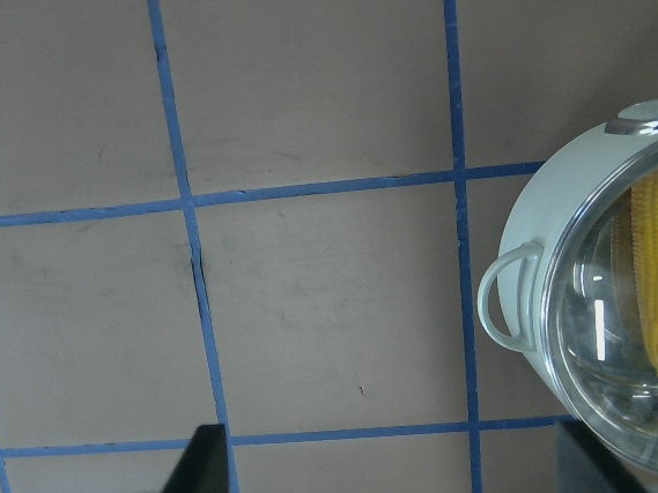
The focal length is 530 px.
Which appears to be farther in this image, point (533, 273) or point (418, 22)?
point (418, 22)

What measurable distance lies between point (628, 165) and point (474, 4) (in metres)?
0.196

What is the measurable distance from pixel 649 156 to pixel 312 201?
10.26 inches

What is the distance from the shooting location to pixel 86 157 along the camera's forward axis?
1.580 ft

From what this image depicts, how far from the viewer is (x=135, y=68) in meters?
0.461

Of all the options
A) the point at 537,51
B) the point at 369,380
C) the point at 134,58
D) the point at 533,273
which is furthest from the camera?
the point at 369,380

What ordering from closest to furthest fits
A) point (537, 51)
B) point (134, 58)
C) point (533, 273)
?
point (533, 273), point (537, 51), point (134, 58)

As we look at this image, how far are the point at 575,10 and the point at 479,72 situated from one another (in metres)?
0.087

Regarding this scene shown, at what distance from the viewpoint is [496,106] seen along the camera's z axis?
441 millimetres

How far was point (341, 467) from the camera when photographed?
52.6 cm

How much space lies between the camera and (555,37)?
16.73 inches

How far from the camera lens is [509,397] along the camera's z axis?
1.625 feet

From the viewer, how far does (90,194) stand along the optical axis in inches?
19.24

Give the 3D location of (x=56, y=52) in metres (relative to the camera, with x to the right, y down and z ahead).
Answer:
(-0.234, -0.167, 0.464)

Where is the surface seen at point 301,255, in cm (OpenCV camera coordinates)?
(-2.5, 0.8, 48.3)

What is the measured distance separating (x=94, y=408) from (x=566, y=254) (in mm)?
459

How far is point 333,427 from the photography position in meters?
0.518

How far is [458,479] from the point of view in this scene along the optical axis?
518mm

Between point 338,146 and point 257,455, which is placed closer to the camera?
point 338,146

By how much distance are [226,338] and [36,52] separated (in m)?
0.301

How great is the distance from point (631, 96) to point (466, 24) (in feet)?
0.486

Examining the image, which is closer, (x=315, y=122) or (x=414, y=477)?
(x=315, y=122)

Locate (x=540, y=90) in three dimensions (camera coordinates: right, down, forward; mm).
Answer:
(175, -129, 435)
